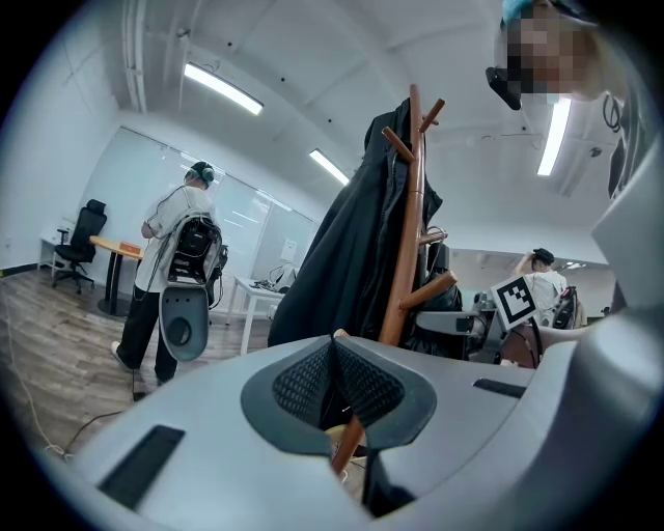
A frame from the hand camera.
[request] Need depth of the point at (270,183) from the camera. Answer in a sentence.
[reply] It's about 2.93 m away.
[request] Tell me how far it is between the point at (298,137) and the point at (266,333). Answer in a sentence.
[reply] They're about 3.63 m apart.
[request] distance camera the point at (465,172)
Answer in a sentence.
[reply] The camera is 2.36 m from the point at (465,172).
